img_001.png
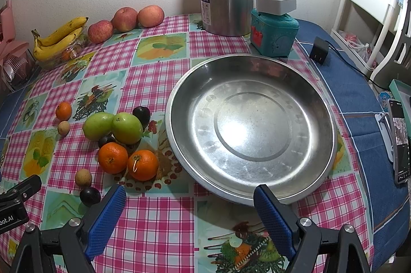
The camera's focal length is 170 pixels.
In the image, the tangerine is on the left.
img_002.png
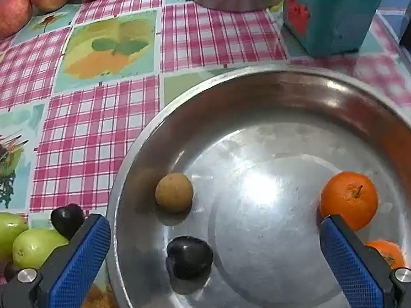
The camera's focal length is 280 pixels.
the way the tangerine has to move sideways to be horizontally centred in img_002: left.
